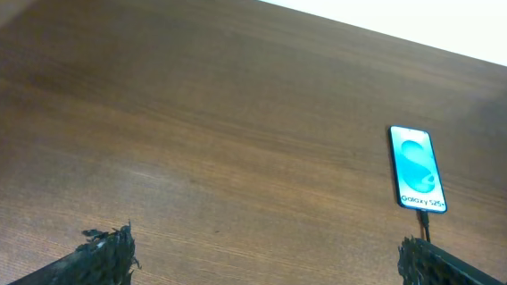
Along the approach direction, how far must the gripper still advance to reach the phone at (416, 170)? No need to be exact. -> Projected onto the approach axis, the distance from the fingertips to the phone at (416, 170) comes to 34 centimeters.
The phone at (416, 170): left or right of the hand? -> The side of the gripper that the phone at (416, 170) is on is the right.
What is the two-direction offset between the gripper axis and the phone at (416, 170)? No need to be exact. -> Aligning the claw with the phone at (416, 170) in gripper coordinates takes 24 centimeters right and 17 centimeters down.
